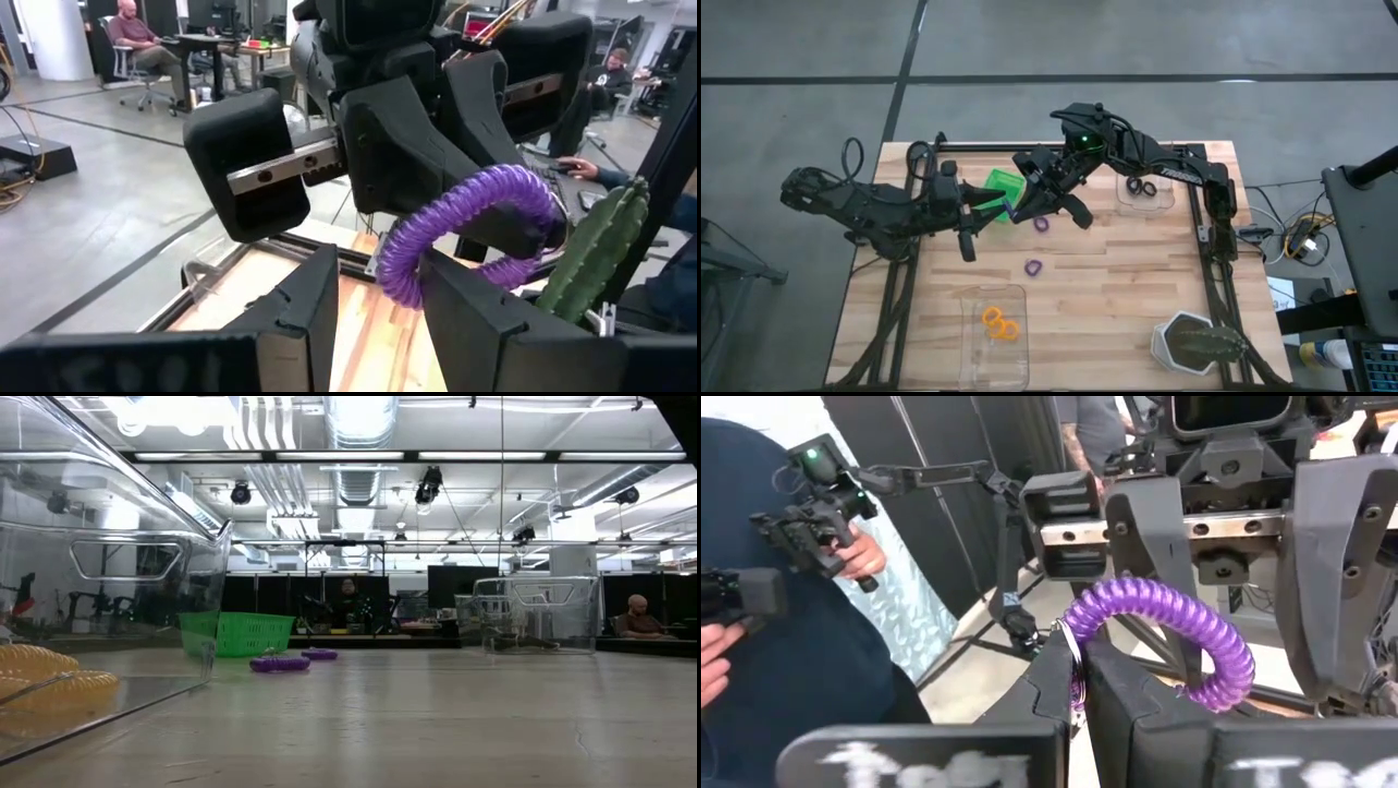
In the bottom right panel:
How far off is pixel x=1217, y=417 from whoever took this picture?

I'd estimate 5.4 in.

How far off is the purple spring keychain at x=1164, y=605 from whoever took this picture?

I'd estimate 3.9 in.

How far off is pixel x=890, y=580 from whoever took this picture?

I'd estimate 89.0 in.

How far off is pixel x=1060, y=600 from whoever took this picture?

I'd estimate 108.0 in.

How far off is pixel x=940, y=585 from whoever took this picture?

I'd estimate 104.1 in.

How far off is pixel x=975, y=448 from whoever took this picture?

I'd estimate 107.1 in.

